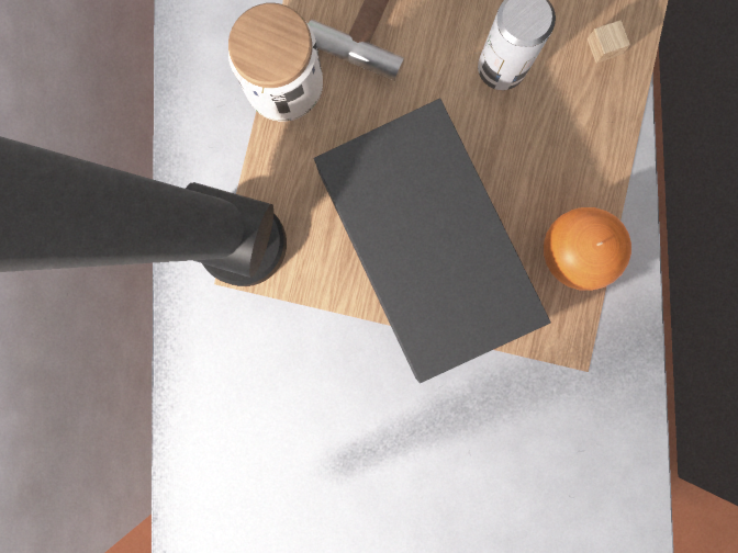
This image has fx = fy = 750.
Determine the distance from the hammer seen at (359, 42) to the can seen at (515, 42).

18.5 cm

Check if the can seen at (515, 42) is closer to camera than the hammer seen at (359, 42). Yes or no?

Yes

depth from camera for the box seen at (431, 241)

73.5 cm

What is the depth value of the surface at (558, 43)?

82.7 cm

Tell me if the cube seen at (608, 41) is nearer to the camera than 180 cm. Yes or no?

Yes

